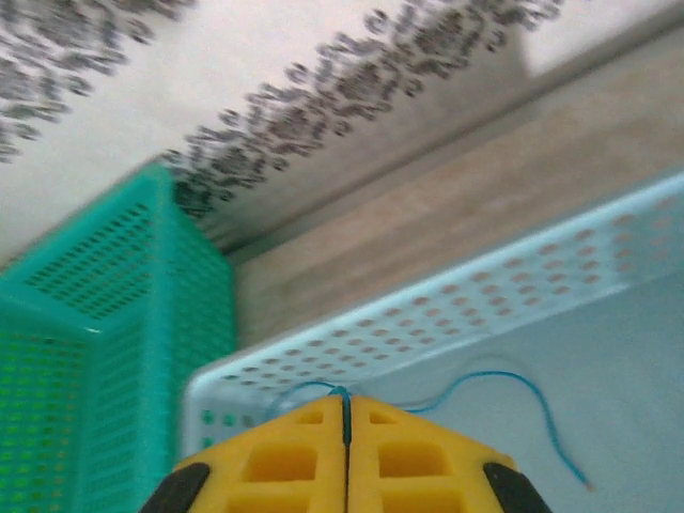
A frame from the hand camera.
nearest pick (pixel (254, 174), pixel (200, 89)) ... pixel (200, 89)
depth at pixel (231, 233) ... 40.4 centimetres
direct distance pixel (200, 89)–pixel (186, 177) ... 8.5 centimetres
which farther pixel (255, 56) or pixel (677, 324) ... pixel (255, 56)
pixel (188, 113) observed depth ... 29.4 centimetres
pixel (255, 56)–pixel (188, 113) distance ... 6.6 centimetres
